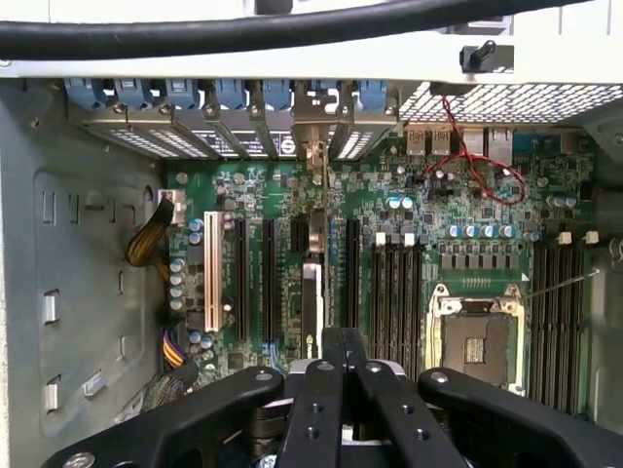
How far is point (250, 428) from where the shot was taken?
0.099 meters

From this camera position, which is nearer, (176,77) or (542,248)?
(176,77)

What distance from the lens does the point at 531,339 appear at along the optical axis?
11.55 inches

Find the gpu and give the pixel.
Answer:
(311,292)

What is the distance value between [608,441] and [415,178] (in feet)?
0.698

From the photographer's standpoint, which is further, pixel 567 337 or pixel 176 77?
pixel 567 337

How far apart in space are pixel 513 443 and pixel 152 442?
0.262 feet

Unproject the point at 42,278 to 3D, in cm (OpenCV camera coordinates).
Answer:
(-11.2, 1.7, 15.8)

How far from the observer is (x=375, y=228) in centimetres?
28.7

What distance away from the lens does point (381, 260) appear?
285 mm

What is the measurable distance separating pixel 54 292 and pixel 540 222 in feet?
1.035

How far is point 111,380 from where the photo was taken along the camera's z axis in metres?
0.217

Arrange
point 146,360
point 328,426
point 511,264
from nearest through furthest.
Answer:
point 328,426 → point 146,360 → point 511,264

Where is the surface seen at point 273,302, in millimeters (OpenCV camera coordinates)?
(-28, 47, 284)

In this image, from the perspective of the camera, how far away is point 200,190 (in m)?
0.284

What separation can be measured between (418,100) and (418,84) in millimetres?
41

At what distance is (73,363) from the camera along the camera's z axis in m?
0.180

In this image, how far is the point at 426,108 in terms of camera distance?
0.721 ft
